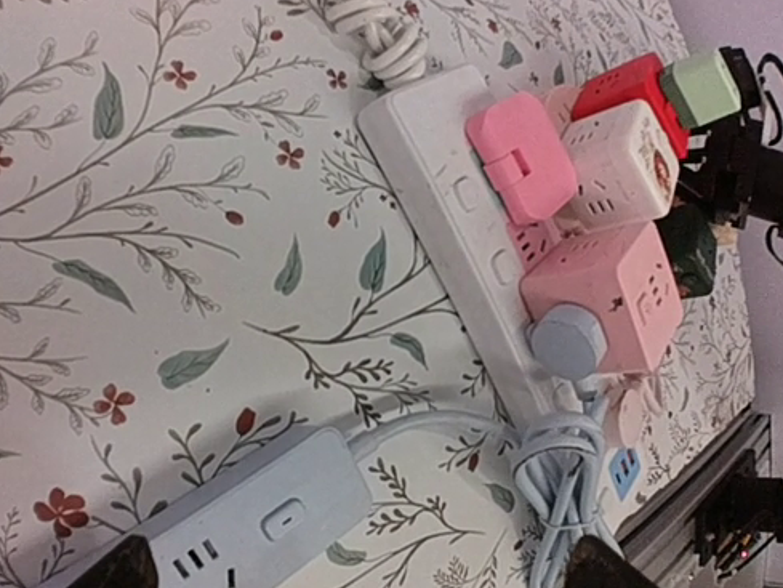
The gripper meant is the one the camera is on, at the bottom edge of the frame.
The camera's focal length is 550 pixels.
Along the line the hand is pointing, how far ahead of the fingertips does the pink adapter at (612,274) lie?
0.15 meters

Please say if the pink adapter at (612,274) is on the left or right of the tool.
right

